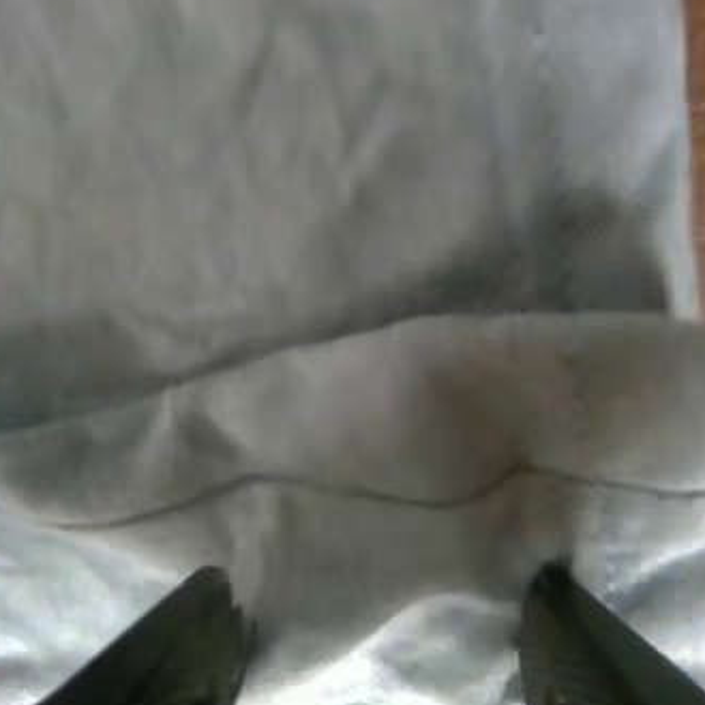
The vertical component of the grey garment at (99, 191)'s offset from the gripper axis, in the wrist image, is 5 centimeters up.
The depth of the grey garment at (99, 191) is 10 centimeters.
Measured sideways from the fingers, the position of the grey garment at (99, 191) is 4 centimeters left.
